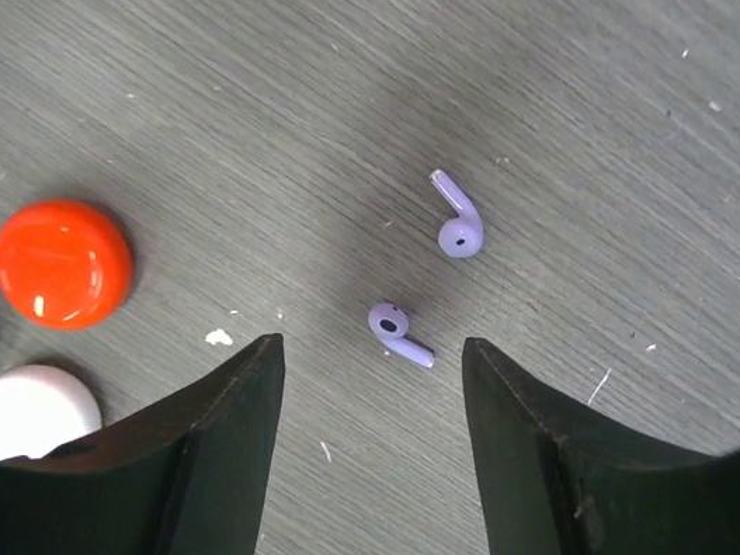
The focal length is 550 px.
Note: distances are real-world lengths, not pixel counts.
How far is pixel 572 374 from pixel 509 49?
0.125 meters

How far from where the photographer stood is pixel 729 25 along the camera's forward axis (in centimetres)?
18.6

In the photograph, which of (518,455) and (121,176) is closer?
(518,455)

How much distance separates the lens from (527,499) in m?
0.086

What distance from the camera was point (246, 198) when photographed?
210mm

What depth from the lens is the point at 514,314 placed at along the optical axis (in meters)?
0.213

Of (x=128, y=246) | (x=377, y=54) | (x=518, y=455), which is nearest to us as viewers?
(x=518, y=455)

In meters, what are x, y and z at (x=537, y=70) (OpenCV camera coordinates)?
(0.059, -0.073, 0.194)

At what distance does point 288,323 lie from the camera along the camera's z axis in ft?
0.720

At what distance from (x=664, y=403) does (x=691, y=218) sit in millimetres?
74

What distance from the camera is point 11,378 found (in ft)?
0.710

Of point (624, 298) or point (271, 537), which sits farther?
point (271, 537)

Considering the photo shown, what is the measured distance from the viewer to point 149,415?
0.299ft

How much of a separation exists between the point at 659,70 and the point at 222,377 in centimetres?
17.9

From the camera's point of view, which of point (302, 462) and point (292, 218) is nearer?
point (292, 218)

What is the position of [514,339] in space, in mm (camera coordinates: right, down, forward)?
(57, 24, 215)

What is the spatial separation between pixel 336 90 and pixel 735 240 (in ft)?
0.516

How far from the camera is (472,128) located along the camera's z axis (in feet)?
0.654

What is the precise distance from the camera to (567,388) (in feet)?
0.713

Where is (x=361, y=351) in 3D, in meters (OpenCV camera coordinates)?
(-0.003, 0.030, 0.220)

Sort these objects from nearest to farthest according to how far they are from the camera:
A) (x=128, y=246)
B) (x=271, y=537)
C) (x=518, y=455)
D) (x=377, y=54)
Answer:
(x=518, y=455)
(x=377, y=54)
(x=128, y=246)
(x=271, y=537)

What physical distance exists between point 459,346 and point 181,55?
0.493 ft

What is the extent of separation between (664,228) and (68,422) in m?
0.241
